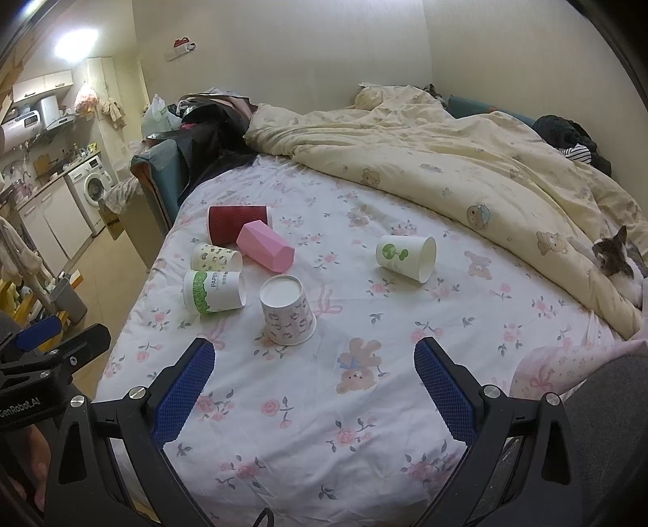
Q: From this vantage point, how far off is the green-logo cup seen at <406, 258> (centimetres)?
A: 33.8 cm.
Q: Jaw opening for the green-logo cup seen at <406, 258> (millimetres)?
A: 60 mm.
